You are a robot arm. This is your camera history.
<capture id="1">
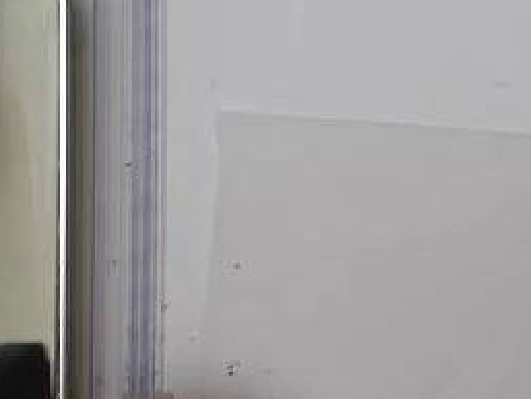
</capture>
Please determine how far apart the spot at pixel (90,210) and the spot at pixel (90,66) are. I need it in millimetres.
55 mm

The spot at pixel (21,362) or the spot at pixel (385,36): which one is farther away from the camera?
the spot at pixel (385,36)

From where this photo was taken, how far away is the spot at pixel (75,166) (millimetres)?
402 mm

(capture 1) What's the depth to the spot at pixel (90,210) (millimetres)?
401 mm

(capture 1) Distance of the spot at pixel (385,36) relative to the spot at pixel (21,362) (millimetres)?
279 mm

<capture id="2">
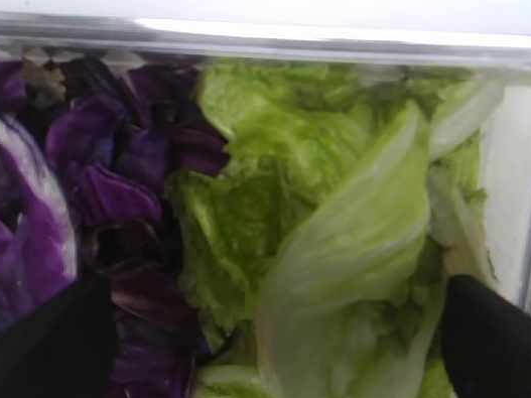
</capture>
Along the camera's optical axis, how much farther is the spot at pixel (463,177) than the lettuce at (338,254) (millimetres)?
27 mm

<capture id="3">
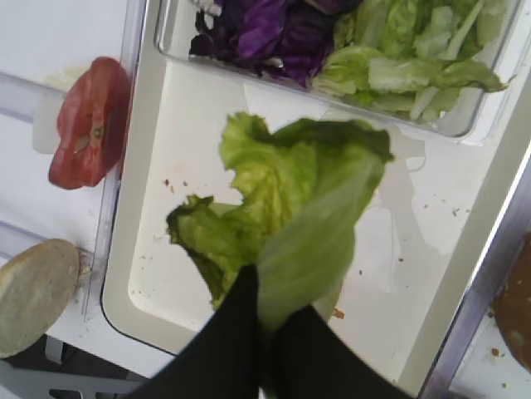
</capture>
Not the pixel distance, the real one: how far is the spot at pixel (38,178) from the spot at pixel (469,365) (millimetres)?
370 mm

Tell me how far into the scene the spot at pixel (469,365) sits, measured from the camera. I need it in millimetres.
297 mm

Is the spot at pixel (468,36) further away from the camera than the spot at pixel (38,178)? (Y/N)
N

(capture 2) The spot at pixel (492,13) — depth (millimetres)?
143 mm

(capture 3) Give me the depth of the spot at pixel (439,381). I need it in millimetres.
300 mm

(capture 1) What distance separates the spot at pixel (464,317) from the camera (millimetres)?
366 mm

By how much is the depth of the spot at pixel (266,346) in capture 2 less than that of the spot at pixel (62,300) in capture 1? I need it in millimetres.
268 mm

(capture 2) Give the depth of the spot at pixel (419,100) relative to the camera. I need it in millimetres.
122 mm

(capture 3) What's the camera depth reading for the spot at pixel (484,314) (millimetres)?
285 mm

